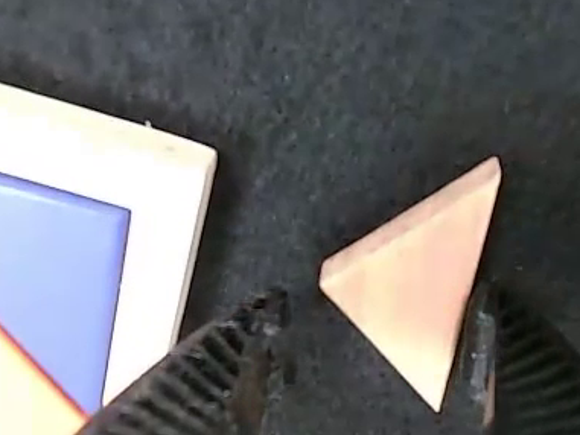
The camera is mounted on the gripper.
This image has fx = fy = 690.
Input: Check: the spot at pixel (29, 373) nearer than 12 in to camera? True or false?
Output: true
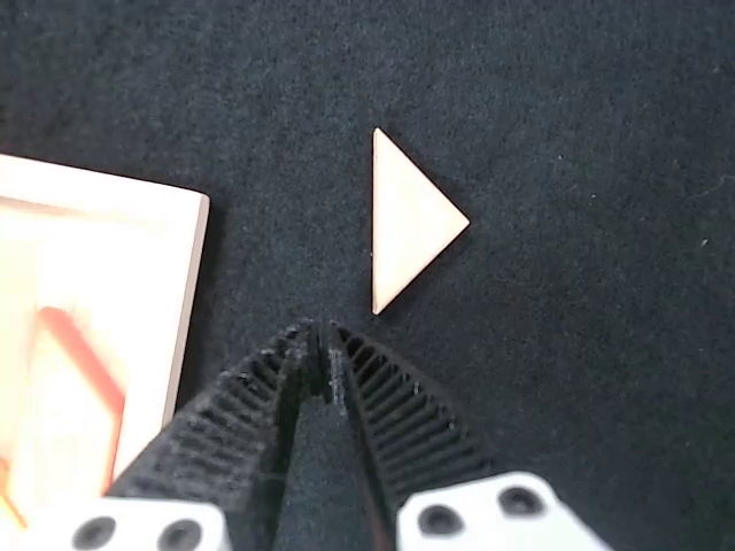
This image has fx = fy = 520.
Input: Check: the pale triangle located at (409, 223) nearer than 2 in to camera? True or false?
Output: false
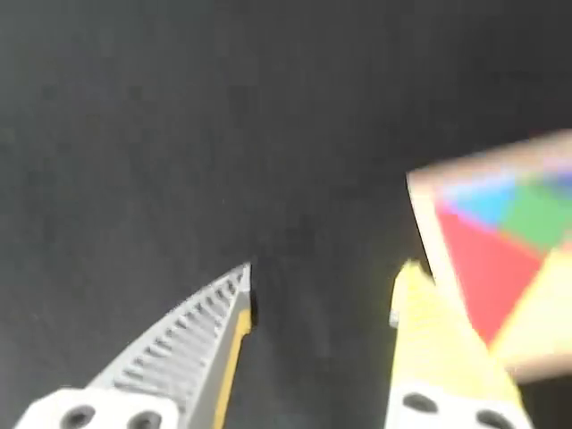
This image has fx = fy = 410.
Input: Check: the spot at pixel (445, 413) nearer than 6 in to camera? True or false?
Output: true
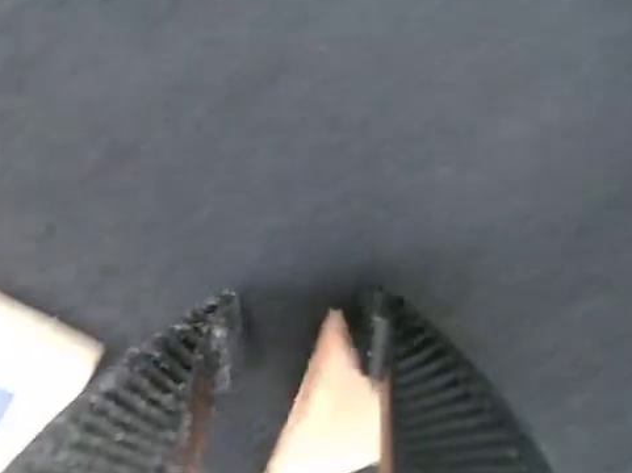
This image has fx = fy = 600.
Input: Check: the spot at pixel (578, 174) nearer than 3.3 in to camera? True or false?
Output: false
